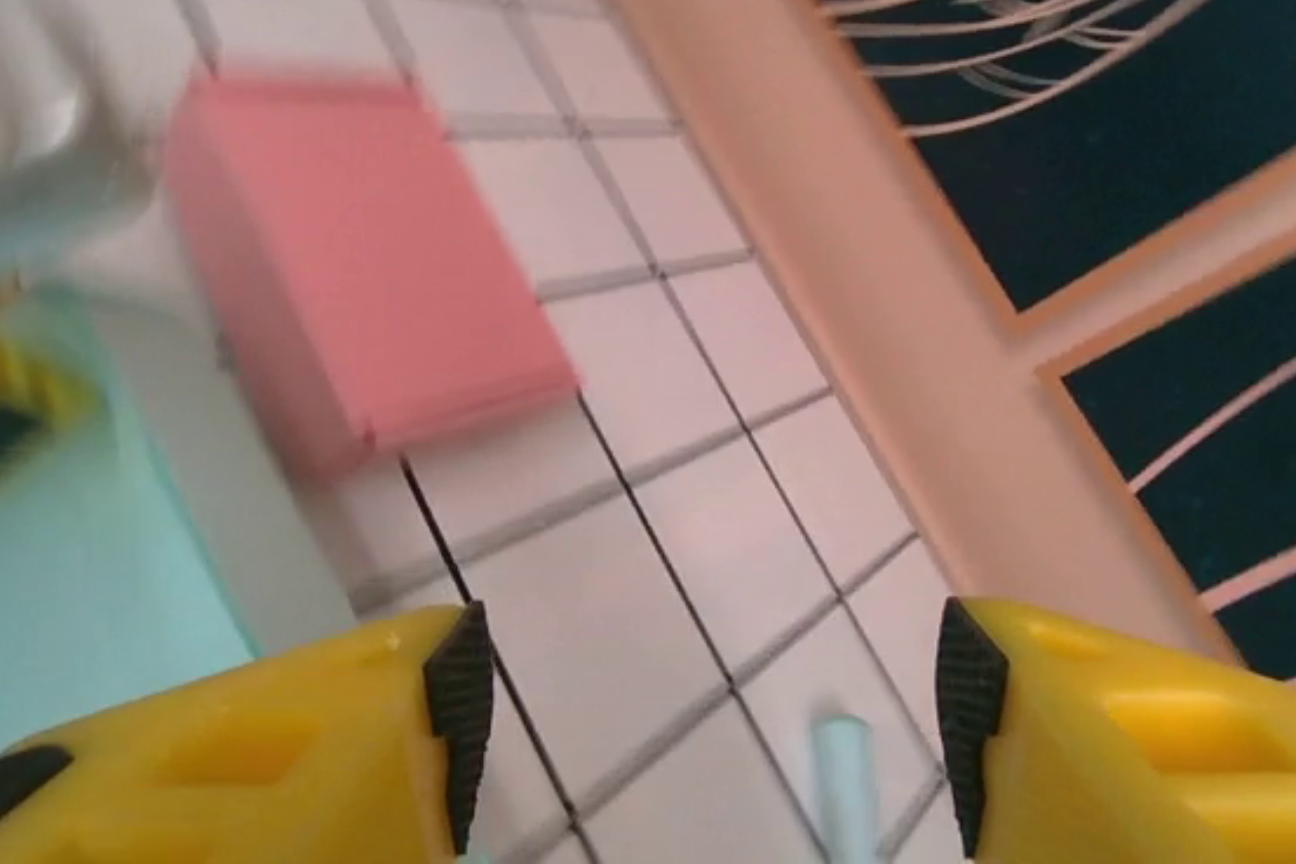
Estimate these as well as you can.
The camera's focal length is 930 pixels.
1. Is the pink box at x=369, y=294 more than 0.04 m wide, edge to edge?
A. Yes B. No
A.
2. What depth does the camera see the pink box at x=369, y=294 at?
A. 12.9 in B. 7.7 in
A.
